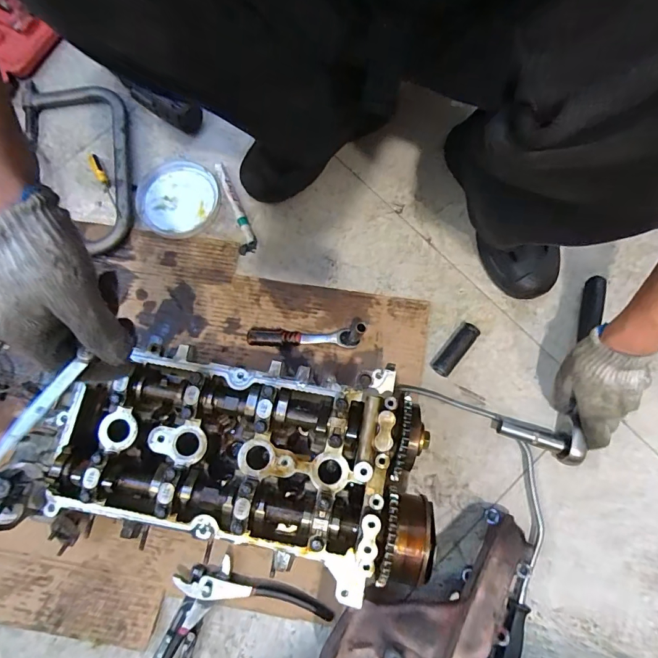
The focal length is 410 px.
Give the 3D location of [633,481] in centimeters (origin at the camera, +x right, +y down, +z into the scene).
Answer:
(39.2, 19.6, 51.8)

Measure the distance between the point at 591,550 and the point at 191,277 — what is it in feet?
2.121

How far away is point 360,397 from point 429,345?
0.180 meters

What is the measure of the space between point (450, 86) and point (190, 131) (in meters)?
0.412

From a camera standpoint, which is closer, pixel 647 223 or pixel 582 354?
pixel 647 223

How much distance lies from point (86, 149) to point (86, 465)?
0.518m

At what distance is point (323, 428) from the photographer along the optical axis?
1.339 ft

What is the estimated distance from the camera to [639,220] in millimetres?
235

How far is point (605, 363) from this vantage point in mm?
447

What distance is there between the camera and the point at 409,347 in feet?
1.843

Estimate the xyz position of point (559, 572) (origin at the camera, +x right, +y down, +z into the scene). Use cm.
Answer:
(28.7, 30.3, 49.7)

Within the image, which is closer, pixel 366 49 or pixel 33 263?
pixel 33 263

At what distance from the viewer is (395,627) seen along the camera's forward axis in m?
0.396

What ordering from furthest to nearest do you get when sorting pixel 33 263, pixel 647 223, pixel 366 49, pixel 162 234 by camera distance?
1. pixel 162 234
2. pixel 366 49
3. pixel 33 263
4. pixel 647 223

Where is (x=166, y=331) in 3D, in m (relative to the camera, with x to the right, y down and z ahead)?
(-0.232, 0.004, 0.583)

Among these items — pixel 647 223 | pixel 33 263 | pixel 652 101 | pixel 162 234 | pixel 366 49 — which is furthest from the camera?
pixel 162 234

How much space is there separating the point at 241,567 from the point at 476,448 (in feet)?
1.108

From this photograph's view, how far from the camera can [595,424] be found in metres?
0.471

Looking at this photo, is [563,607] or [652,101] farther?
[563,607]

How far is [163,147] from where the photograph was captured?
0.658 m

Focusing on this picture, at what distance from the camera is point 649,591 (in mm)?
490

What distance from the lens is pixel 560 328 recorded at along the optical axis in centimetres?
56.8

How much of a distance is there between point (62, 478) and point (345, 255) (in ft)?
1.432
